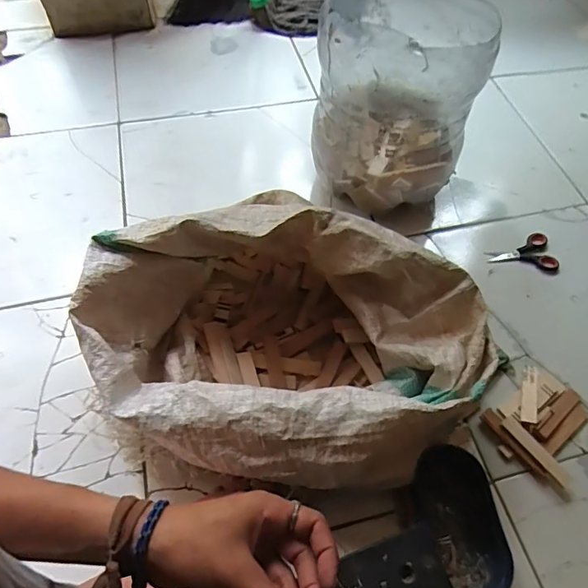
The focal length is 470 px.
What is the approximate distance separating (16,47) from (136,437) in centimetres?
93.2

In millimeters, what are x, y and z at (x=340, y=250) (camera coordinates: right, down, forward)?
(54, -51, 553)

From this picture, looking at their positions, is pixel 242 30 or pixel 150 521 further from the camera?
pixel 242 30

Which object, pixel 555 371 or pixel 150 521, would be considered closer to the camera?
pixel 150 521

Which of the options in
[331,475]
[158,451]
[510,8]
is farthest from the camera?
[510,8]

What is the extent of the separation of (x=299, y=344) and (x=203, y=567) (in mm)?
354

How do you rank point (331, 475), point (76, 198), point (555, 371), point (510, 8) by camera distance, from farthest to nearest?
1. point (510, 8)
2. point (76, 198)
3. point (555, 371)
4. point (331, 475)

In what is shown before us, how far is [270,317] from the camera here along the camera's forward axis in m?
0.66

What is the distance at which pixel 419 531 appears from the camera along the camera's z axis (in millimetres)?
398

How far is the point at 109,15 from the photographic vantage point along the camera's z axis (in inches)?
42.12

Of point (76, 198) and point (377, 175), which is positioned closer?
point (377, 175)

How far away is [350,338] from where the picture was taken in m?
0.62

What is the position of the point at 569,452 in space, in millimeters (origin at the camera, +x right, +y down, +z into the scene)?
(346, 199, 570)

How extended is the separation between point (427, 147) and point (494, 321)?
283mm

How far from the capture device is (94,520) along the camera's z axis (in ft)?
1.07

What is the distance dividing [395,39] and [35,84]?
29.49 inches

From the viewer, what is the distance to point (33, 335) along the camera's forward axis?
675 millimetres

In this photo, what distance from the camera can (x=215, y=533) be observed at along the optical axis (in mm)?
324

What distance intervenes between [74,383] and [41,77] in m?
0.67

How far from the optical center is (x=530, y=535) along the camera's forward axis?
0.52 metres

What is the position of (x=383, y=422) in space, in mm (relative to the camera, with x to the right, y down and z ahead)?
(87, 125, 452)

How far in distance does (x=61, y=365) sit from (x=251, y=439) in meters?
0.32

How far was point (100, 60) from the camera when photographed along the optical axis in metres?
0.96
